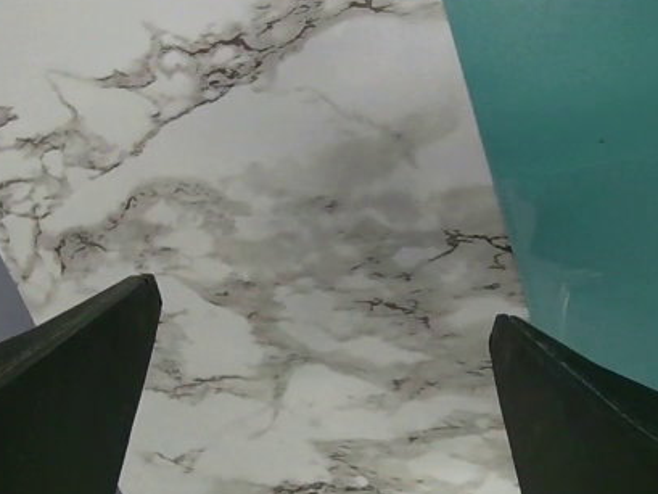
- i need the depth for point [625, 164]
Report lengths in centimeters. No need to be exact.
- Approx. 15 cm
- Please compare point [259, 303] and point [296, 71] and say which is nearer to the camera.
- Point [296, 71]
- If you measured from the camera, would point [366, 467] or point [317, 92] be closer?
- Point [317, 92]
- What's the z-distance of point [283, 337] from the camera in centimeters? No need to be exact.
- Approx. 21 cm
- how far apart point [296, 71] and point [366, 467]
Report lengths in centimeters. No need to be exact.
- Approx. 14 cm
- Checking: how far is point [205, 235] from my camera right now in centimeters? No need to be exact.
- Approx. 21 cm
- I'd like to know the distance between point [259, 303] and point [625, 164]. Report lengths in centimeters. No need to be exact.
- Approx. 12 cm
